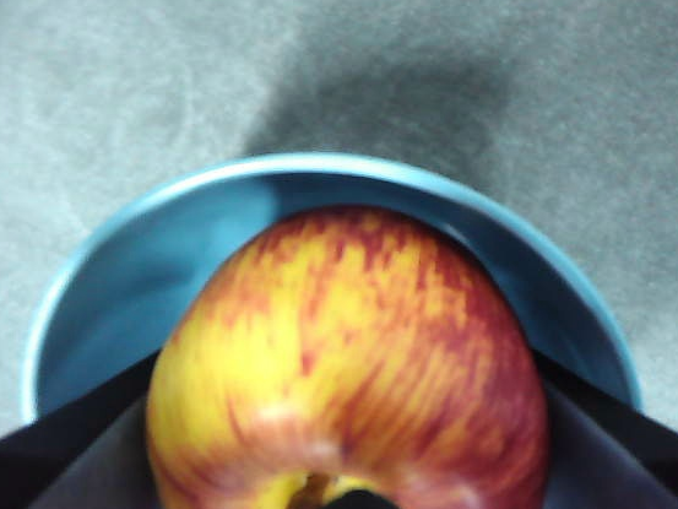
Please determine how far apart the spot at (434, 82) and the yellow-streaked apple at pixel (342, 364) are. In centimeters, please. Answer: The distance is about 8.9 cm.
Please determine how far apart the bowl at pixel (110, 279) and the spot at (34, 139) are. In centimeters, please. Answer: The distance is about 6.6 cm.
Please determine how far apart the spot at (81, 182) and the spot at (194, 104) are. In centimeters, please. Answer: The distance is about 4.1 cm.
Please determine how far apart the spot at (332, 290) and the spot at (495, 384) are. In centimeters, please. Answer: The distance is about 2.7 cm.
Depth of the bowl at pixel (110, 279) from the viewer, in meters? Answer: Close to 0.116 m.
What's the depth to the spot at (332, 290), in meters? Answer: That's 0.078 m.
